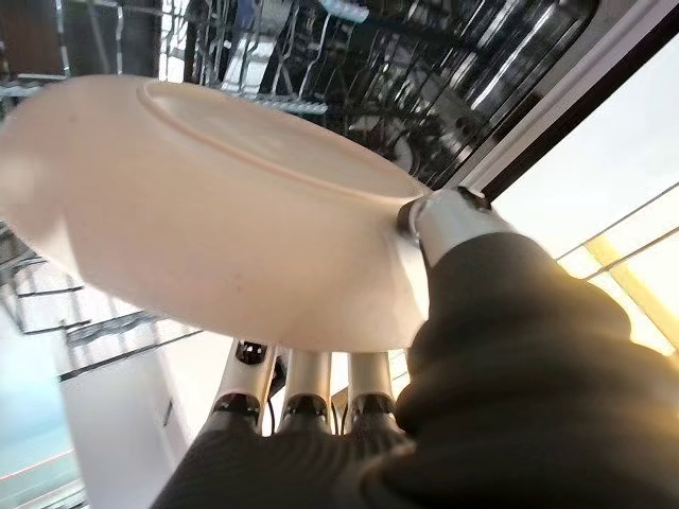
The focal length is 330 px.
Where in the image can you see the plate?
(212, 223)

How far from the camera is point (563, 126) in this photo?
19.7 cm

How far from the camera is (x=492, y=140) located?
0.734 feet
